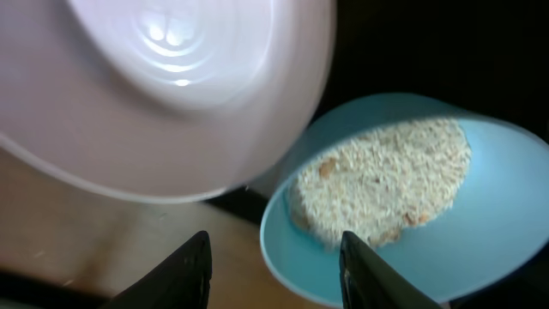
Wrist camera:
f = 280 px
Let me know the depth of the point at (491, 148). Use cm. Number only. 13
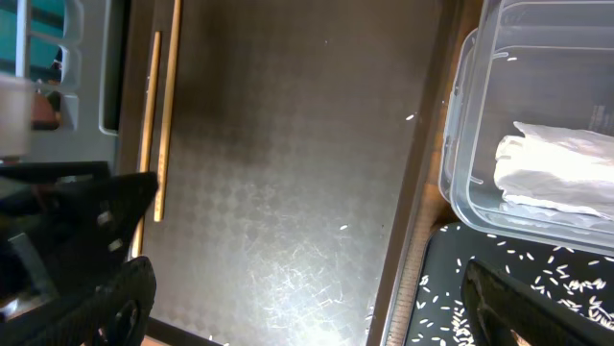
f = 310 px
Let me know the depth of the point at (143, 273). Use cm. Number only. 9
